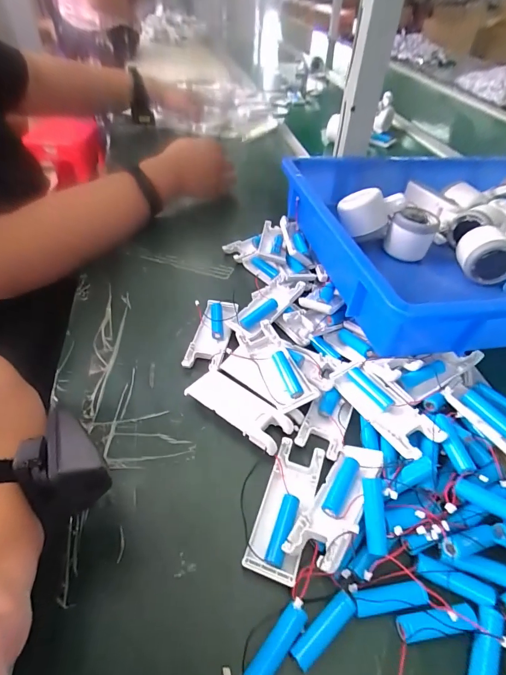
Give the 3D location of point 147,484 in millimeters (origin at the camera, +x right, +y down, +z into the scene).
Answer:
(-90, 126, 303)

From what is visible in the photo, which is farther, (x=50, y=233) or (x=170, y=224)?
(x=170, y=224)

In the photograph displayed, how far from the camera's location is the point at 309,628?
0.232m

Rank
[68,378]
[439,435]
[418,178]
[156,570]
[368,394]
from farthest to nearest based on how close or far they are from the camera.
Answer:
[418,178]
[68,378]
[368,394]
[439,435]
[156,570]

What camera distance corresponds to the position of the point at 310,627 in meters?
0.232

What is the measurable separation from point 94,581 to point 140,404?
5.70 inches

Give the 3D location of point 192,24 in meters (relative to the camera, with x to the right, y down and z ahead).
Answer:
(-0.251, -1.286, 1.453)

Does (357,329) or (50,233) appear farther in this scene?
(50,233)

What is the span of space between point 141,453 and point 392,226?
403 millimetres

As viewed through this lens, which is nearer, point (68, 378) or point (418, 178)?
point (68, 378)

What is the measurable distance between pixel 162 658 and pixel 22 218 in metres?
0.477

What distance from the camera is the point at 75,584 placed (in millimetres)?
251

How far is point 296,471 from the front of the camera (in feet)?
1.004

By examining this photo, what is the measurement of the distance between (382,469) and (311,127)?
121.5cm

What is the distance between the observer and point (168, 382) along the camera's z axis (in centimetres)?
37.0

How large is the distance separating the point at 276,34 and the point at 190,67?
63.8 centimetres

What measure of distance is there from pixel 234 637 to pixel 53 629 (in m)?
0.118

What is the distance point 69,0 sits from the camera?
1268 mm

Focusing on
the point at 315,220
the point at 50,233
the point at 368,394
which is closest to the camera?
the point at 368,394

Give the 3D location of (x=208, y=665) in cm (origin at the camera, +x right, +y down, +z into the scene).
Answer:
(-2.9, 21.1, 22.7)

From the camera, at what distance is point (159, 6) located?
1.457 m

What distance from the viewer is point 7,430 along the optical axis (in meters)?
0.239

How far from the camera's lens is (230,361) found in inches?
14.66
